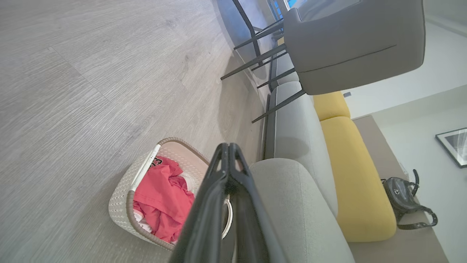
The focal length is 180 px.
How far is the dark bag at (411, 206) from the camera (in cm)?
132.5
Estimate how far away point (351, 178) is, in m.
1.44
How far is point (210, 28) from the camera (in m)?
1.18
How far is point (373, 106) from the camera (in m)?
2.21
